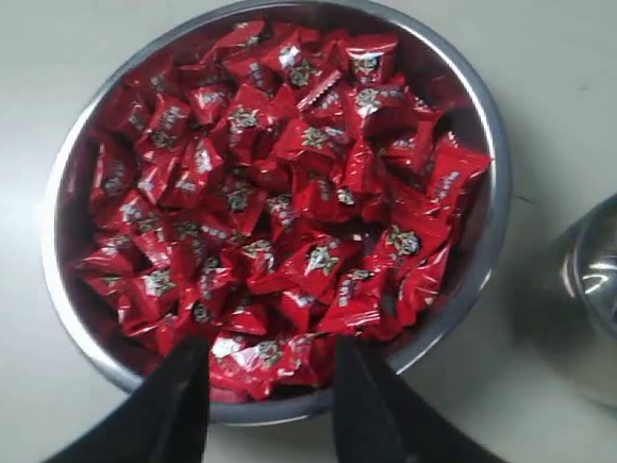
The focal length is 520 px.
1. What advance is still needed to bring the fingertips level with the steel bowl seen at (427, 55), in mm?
187 mm.
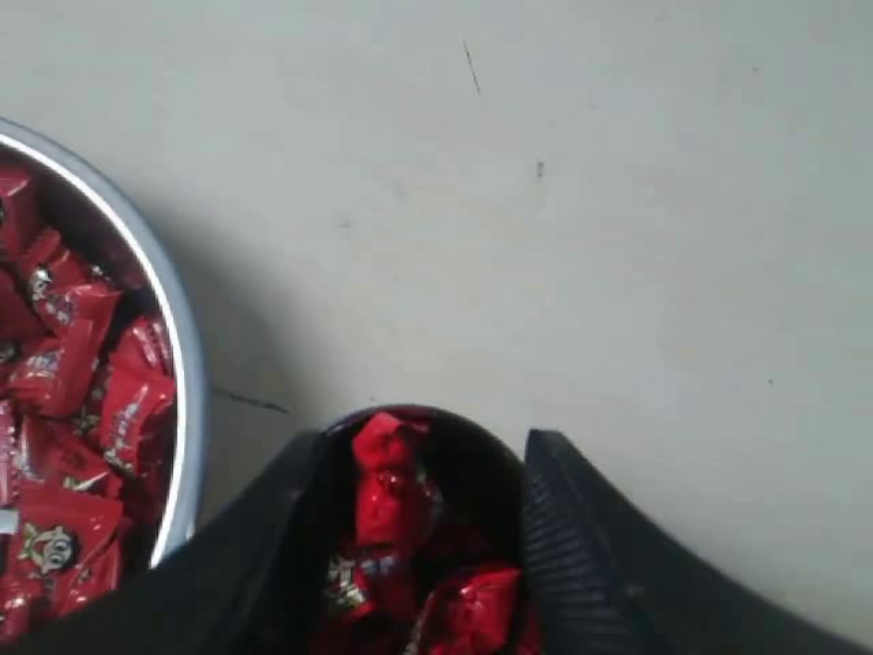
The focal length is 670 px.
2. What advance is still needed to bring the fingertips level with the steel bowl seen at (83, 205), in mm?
109 mm.
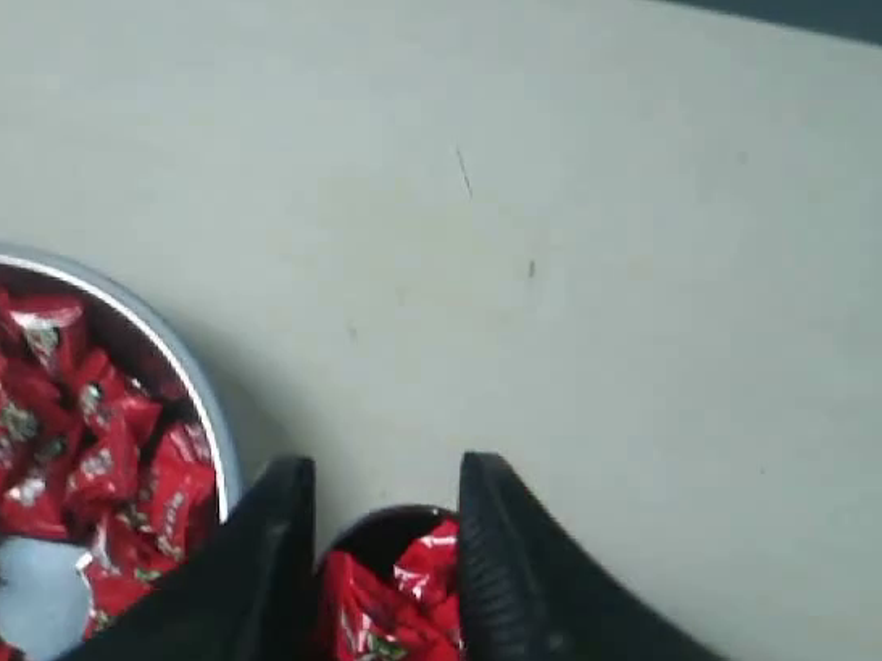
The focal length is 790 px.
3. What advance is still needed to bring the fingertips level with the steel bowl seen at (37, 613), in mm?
116 mm.
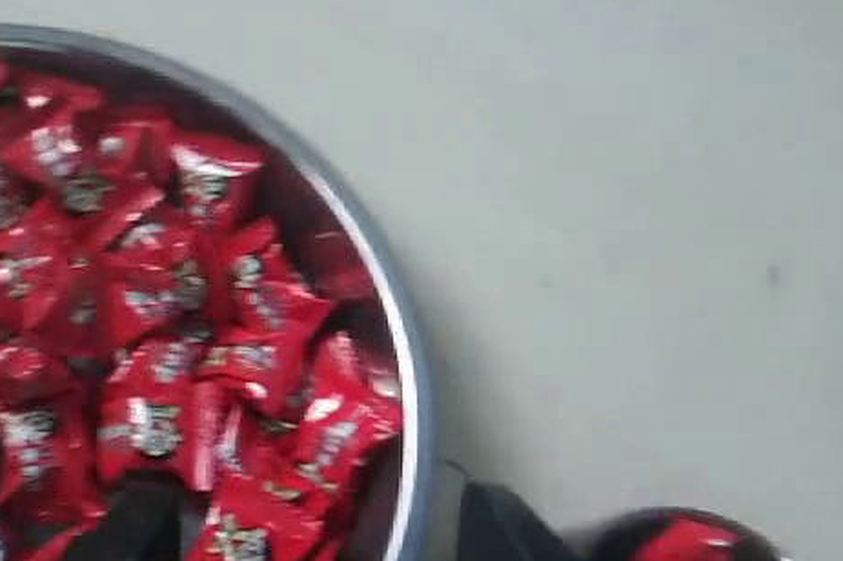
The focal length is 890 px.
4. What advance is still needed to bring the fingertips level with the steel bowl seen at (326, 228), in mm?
154 mm.
